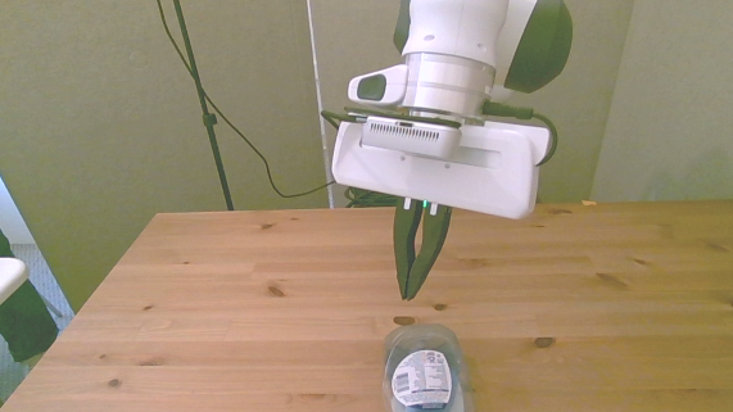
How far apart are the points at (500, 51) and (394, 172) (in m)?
0.17
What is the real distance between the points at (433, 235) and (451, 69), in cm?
14.7
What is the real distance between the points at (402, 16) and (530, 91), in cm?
15.8
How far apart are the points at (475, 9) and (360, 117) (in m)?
0.14
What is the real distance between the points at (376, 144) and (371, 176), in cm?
3.1
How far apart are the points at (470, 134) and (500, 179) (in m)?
0.05
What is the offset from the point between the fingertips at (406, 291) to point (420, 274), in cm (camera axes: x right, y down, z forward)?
1.3, -1.8, -1.1
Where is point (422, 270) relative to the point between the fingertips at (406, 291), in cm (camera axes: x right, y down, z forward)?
1.6, -2.2, -0.9
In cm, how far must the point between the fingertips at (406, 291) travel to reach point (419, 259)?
4.0
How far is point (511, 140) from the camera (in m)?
0.42
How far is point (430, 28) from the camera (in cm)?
42.5
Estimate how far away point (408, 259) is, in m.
0.48
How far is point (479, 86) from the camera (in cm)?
43.0
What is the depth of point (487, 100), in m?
0.44
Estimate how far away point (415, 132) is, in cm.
46.3
